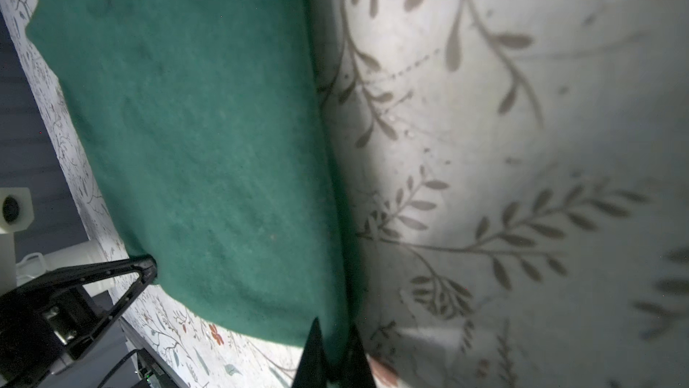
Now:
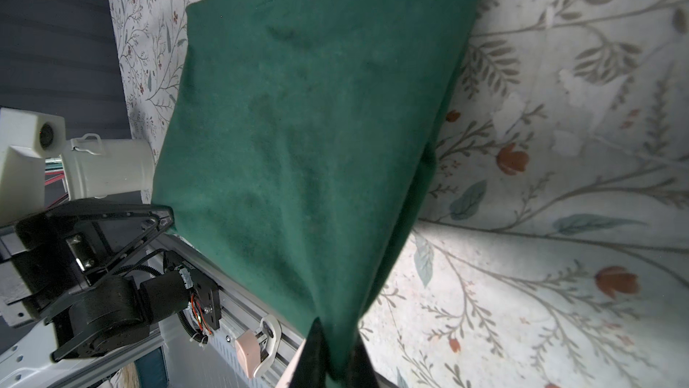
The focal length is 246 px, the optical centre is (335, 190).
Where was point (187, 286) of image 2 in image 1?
out of view
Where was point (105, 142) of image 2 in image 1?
[48, 258]
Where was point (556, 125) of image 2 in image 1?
[413, 348]
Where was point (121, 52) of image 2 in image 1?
[58, 154]
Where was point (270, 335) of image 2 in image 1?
out of view
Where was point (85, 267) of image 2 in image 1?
moved
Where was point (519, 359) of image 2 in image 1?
out of view
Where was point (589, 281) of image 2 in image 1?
out of view
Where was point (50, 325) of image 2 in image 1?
out of view
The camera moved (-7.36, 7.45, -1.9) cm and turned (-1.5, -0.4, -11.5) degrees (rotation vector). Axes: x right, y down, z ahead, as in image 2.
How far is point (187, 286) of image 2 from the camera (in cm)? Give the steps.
Match in image 1: out of view, so can't triangulate
Depth ≈ 39.1 cm
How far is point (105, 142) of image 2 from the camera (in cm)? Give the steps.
Match in image 1: (48, 258)
Lens distortion: small
Corrected for the turn = (48, 258) rotated by (1.5, 0.4, 11.5) degrees = (46, 193)
Parallax in x = 46 - 105 = -59 px
Pixels from centre = 46 - 335 = -289 px
Depth = (focal length · move right - pixels from centre · move ahead) / parallax = (246 · (-7.36) - (-289) · (-1.9)) / (-59) = (-1810.56 - 549.1) / (-59) = -2359.66 / (-59) = 40.0 cm
